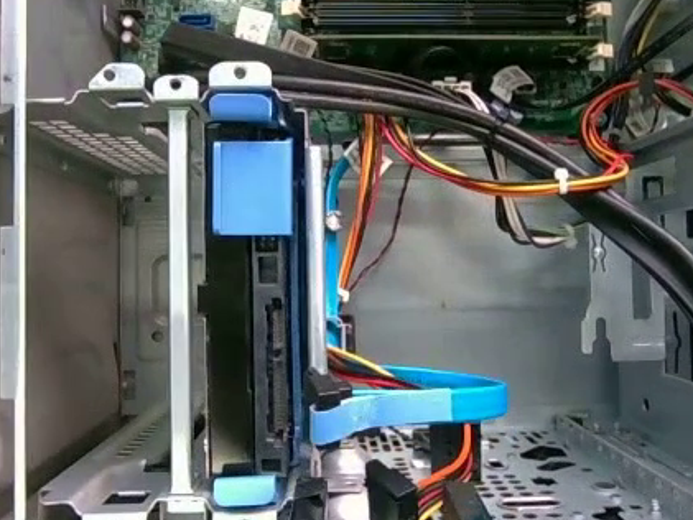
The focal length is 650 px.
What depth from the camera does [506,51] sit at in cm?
30.2

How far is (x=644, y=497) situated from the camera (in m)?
0.23

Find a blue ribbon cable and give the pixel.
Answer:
(407, 408)

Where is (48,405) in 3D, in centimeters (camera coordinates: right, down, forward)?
(-10.3, 5.0, 22.4)

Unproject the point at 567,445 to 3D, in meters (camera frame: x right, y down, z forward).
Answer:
(0.101, 0.085, 0.298)

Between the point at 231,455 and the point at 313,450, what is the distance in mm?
27

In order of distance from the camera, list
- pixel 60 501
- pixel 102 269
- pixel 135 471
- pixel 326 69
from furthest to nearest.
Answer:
pixel 102 269, pixel 326 69, pixel 135 471, pixel 60 501

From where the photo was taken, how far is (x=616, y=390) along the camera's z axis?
1.102 ft

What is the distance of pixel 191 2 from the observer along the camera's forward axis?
320 millimetres

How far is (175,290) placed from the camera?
0.594ft

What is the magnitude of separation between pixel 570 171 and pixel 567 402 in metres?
0.14

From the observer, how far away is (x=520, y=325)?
33.7 centimetres

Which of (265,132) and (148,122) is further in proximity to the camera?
(148,122)

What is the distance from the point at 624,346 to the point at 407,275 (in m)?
0.11

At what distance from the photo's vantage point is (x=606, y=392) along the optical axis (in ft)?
1.10

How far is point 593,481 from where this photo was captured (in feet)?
0.81

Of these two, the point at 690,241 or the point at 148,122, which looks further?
the point at 690,241

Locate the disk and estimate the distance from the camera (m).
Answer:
(254, 325), 0.183 m

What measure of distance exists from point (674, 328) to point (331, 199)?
191 mm

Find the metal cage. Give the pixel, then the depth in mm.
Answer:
(104, 343), 297 mm
